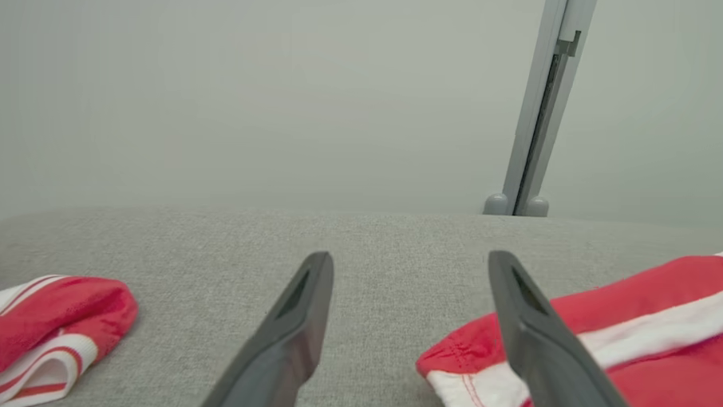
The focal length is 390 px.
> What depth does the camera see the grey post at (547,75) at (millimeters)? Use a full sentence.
Seen from the camera, the grey post at (547,75) lies at a depth of 577 millimeters.
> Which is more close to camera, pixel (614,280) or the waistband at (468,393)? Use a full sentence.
Weighing pixel (614,280) against the waistband at (468,393) for camera distance, the nearer is the waistband at (468,393).
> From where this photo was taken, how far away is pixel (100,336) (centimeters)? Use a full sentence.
Measured from the camera, pixel (100,336) is 19.4 centimeters away.
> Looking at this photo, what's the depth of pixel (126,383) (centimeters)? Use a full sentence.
The camera sees pixel (126,383) at a depth of 18.3 centimeters.
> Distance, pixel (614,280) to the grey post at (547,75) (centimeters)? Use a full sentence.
The real-world distance between pixel (614,280) and the grey post at (547,75) is approximately 43.1 centimeters.
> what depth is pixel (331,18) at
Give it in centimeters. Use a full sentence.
The depth of pixel (331,18) is 56.9 centimeters.
